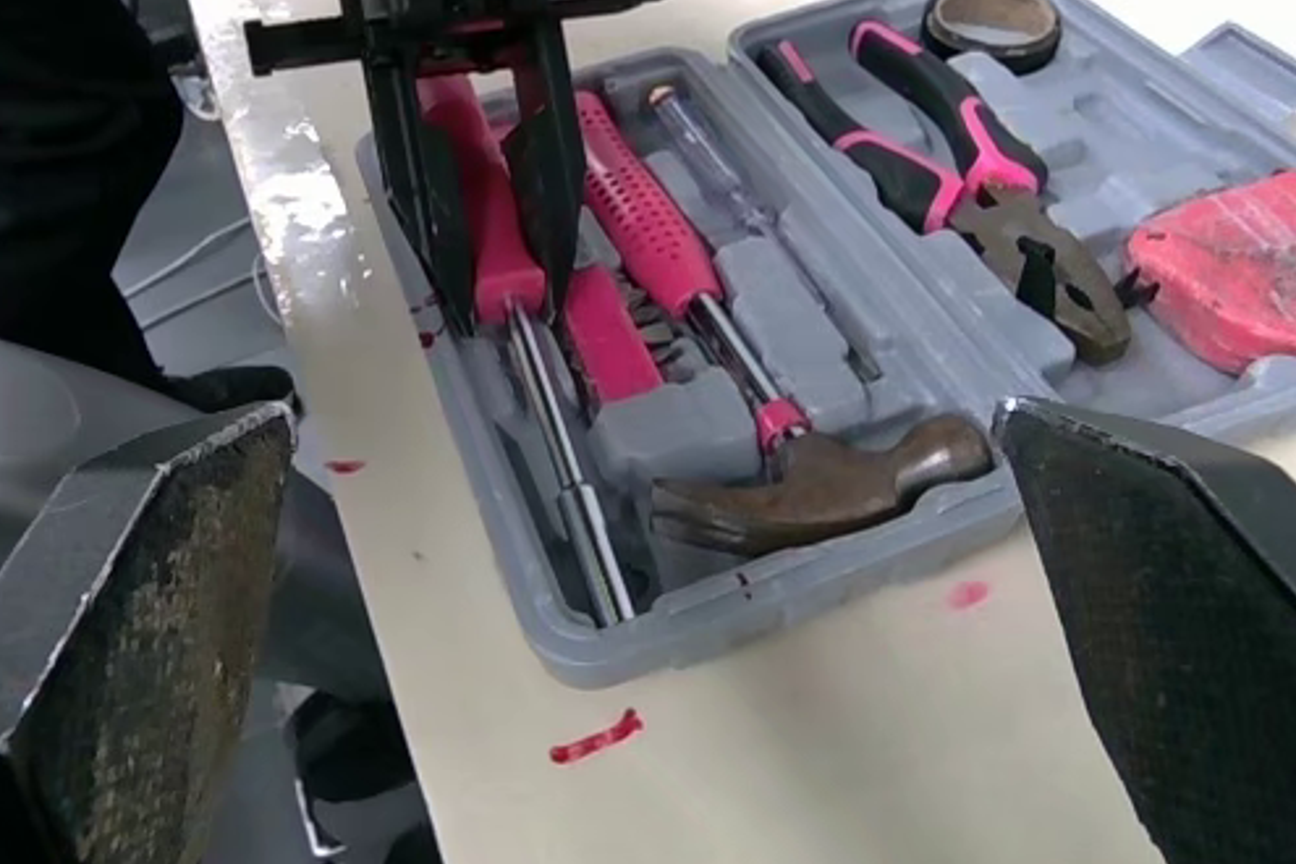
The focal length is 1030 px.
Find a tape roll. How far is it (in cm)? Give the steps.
Pixel: (1004, 19)
Edges: (925, 9), (1058, 38)
Size in the image = √((1058 − 925)² + (38 − 9)²) = 136 px
True size ≈ 4.3 cm
Depth = focal length × true size / size in the image = 1030 × 4.3 / 136 = 32.6 cm
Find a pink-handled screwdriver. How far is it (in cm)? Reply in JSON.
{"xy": [509, 278], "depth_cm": 26.0}
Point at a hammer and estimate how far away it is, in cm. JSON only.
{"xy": [828, 488], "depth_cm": 22.4}
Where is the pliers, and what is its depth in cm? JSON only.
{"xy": [985, 200], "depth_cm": 28.6}
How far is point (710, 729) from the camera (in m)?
0.210
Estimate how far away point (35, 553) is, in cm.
6.6
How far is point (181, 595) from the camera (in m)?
0.074
